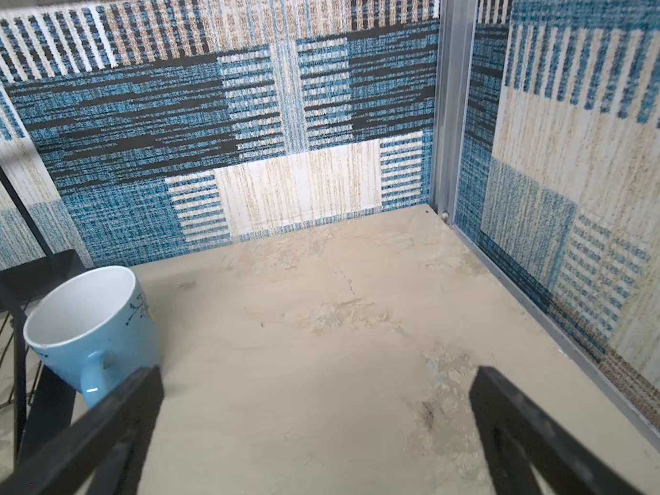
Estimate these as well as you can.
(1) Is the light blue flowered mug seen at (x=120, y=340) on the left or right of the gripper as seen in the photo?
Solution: It's left for the light blue flowered mug seen at (x=120, y=340).
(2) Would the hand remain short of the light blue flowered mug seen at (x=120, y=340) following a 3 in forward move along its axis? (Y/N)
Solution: Y.
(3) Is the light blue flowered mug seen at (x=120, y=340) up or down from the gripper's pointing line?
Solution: To aim directly at the light blue flowered mug seen at (x=120, y=340), the end effector must shift, in its own frame, down.
